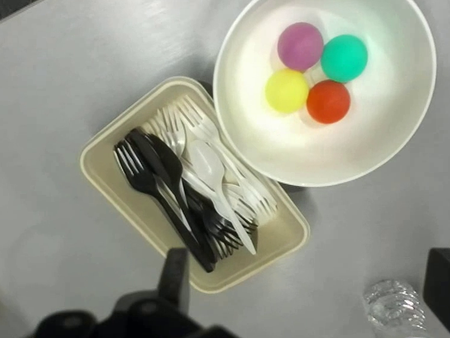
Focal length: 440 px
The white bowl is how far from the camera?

0.384 m

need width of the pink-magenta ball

0.039 m

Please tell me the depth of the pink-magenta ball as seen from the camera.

0.370 m

